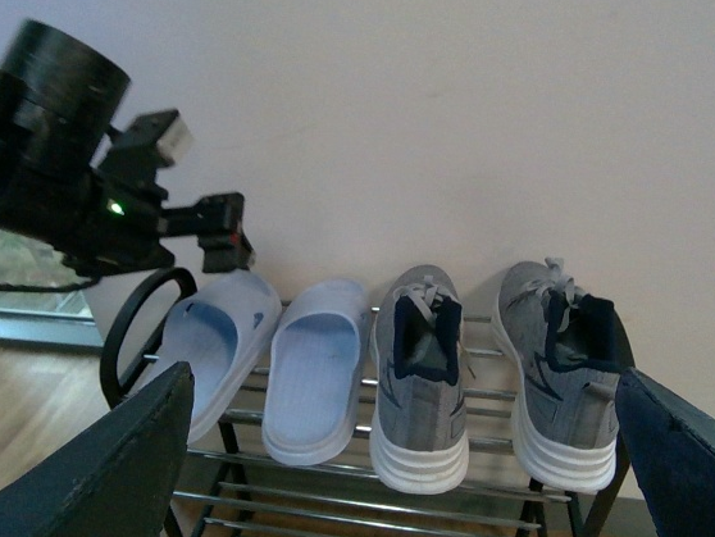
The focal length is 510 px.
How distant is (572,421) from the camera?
38.4cm

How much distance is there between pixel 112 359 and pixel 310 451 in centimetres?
24.1

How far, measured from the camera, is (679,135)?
50.3 centimetres

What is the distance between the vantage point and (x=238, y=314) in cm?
50.9

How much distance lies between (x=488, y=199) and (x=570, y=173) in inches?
3.50

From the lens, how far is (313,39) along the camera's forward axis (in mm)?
507

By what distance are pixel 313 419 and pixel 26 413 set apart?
3.597ft

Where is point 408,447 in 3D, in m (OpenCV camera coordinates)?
(0.040, 0.143, 0.405)

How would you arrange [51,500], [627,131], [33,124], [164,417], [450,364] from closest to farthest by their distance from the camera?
[51,500] < [164,417] < [33,124] < [450,364] < [627,131]

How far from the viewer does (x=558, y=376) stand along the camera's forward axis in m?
0.392

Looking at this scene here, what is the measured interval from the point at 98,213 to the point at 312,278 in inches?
13.70

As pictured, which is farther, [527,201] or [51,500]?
[527,201]

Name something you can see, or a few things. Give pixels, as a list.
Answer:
- rack (338, 505)

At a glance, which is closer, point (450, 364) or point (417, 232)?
point (450, 364)

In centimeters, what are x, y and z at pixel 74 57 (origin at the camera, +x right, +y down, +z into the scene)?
(-16.0, -12.0, 28.7)

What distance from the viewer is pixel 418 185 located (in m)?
0.570

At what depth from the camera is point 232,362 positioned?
1.614 feet

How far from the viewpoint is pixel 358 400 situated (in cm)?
51.8
